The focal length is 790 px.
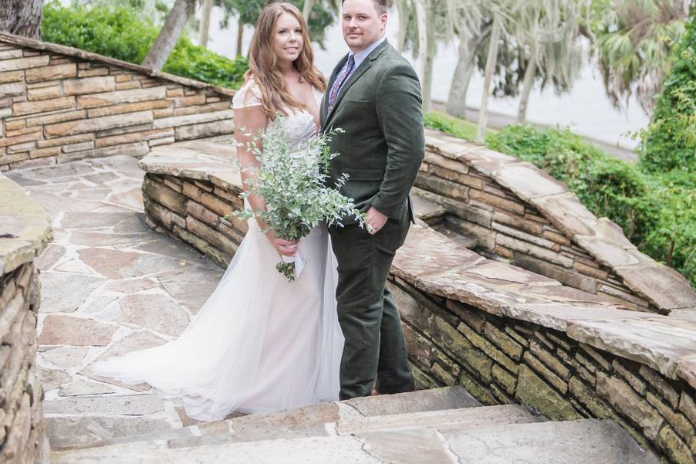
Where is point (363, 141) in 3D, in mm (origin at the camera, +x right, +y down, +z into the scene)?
(64, -386, 3390)

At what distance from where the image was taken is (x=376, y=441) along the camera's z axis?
8.77 feet

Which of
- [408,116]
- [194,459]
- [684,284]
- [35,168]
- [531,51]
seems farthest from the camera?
[531,51]

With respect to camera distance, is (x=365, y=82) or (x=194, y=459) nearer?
(x=194, y=459)

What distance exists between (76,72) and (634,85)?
87.2ft

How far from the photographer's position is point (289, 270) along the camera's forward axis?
371 centimetres

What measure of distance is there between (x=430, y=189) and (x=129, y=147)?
364 centimetres

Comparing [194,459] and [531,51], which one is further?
[531,51]

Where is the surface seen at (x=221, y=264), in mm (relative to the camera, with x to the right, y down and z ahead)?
(-893, 228, 5578)

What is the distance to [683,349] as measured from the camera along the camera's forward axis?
8.89 ft

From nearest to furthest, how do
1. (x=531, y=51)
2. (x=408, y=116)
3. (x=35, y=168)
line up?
(x=408, y=116), (x=35, y=168), (x=531, y=51)

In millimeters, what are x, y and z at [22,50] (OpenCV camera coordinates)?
(-3028, -1688, 7386)

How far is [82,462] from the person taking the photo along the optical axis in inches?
95.4

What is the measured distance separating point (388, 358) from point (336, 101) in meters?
1.27

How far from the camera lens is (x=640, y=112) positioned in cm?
5386

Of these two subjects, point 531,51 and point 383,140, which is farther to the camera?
point 531,51

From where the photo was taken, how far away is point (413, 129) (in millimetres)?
3237

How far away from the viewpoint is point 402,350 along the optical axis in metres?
3.86

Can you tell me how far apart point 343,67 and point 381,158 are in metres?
0.46

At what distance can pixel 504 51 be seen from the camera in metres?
30.8

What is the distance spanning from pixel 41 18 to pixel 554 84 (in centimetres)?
2508

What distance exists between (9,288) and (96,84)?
6.17 meters

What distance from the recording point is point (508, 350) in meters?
3.49
